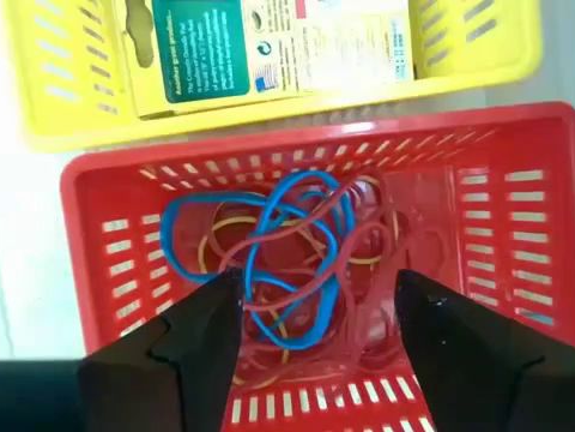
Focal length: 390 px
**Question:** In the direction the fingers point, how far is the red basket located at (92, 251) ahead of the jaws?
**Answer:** 0.7 centimetres

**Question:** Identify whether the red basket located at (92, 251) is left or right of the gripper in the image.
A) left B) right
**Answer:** A

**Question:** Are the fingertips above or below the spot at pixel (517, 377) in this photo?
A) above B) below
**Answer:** A

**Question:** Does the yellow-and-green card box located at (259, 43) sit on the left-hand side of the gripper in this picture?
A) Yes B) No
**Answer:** A

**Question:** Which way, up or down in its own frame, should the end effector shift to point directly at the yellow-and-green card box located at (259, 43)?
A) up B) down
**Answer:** A

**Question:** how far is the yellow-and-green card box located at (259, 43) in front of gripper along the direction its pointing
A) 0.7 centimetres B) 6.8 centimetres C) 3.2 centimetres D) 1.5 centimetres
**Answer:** B

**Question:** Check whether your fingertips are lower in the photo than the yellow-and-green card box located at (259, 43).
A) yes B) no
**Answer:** A

